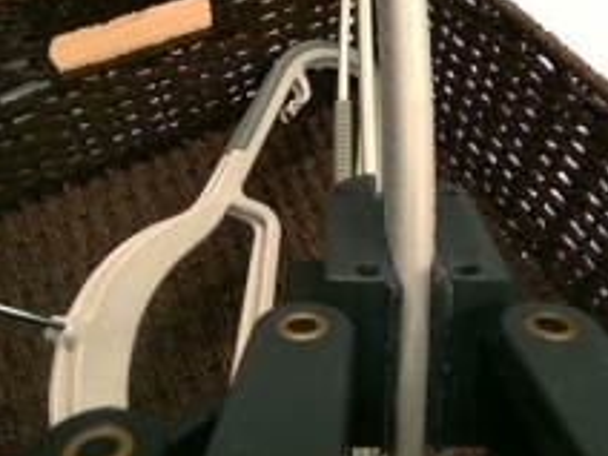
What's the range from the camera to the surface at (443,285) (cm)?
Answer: It's 8.1 centimetres away.
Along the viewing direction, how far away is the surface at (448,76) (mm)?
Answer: Approximately 308 millimetres.
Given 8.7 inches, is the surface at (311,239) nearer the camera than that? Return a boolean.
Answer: false
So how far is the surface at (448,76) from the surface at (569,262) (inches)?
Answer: About 4.2 inches apart.
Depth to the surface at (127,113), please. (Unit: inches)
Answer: Depth: 13.0 inches.
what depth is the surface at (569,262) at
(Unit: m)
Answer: 0.285 metres from the camera.
